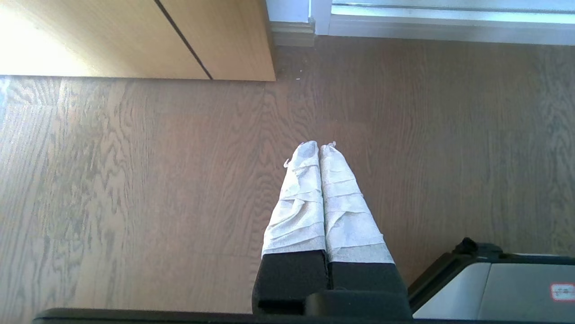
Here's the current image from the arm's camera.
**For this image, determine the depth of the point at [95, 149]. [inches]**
28.5 inches

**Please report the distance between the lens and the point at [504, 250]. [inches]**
25.9 inches

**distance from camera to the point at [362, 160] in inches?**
27.6 inches

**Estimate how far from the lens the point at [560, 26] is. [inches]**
26.4 inches

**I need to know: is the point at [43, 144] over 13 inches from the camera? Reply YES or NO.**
YES

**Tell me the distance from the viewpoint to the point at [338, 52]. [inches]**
29.4 inches

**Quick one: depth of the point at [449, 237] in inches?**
26.2 inches

